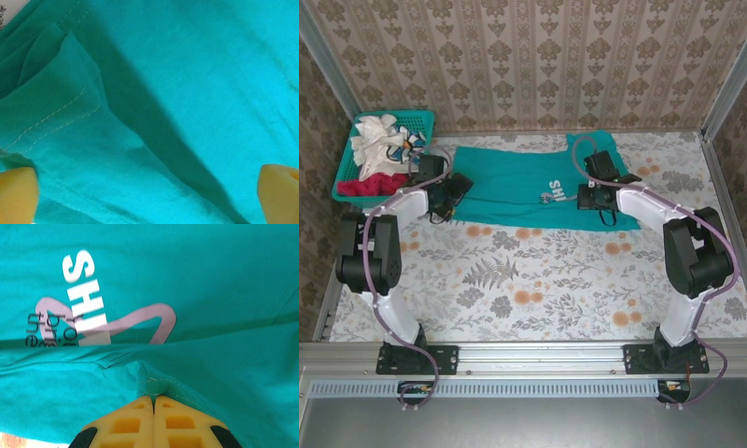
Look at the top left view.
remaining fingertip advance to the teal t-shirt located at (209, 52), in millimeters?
Approx. 92 millimeters.
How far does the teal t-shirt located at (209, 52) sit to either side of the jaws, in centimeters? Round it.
From here, 4 centimeters right.
